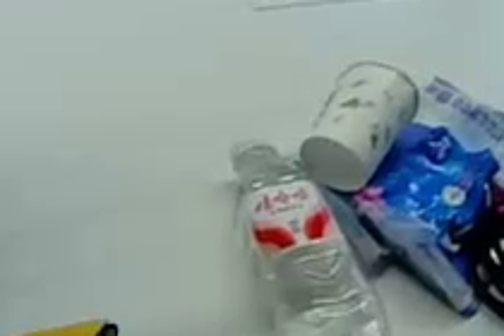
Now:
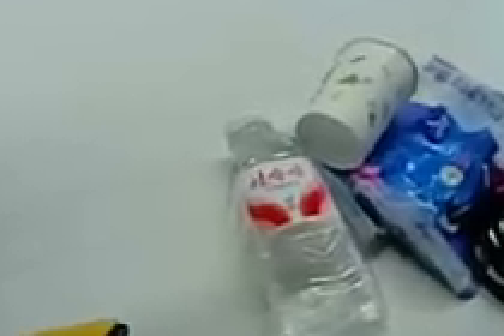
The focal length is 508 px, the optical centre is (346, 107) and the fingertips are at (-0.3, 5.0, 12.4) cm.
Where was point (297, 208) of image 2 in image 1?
[301, 231]
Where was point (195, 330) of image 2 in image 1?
out of view
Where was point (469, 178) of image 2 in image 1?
[471, 198]
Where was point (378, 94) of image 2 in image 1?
[380, 117]
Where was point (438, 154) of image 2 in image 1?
[440, 175]
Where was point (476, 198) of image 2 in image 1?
[478, 217]
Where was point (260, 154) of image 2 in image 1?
[265, 178]
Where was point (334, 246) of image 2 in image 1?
[337, 268]
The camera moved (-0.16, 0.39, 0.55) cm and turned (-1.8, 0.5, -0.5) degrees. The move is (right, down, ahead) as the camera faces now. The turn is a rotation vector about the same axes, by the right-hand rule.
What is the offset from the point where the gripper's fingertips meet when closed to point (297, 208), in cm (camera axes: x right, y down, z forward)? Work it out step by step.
In image 1: (301, 231)
Lens distortion: small
With the camera's turn undone = (301, 231) rotated by (1.8, -0.5, 0.5) degrees = (296, 214)
Shift in y = 214 - 208 = 6 px, too small to triangulate
Depth ~ 26.7 cm
Right of the camera = (x - centre x) * depth / focal length = (297 - 346) * 26.7 / 508 = -2.6 cm
Down from the camera = (y - centre y) * depth / focal length = (208 - 107) * 26.7 / 508 = 5.3 cm
From the fingertips = (right, down, depth) - fingertips = (-2.6, 5.3, 26.7) - (-0.3, 5.0, 12.4) = (-2.3, 0.3, 14.3) cm
If I closed now, would that point be between the fingertips? no
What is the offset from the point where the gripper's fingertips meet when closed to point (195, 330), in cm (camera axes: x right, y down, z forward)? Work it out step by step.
In image 1: out of view, so can't triangulate
Depth ~ 25.1 cm
Right of the camera ~ -8.3 cm
Down from the camera ~ 12.2 cm
From the fingertips = (right, down, depth) - fingertips = (-8.3, 12.2, 25.1) - (-0.3, 5.0, 12.4) = (-8.0, 7.2, 12.7) cm
If I closed now, would that point be between the fingertips? no
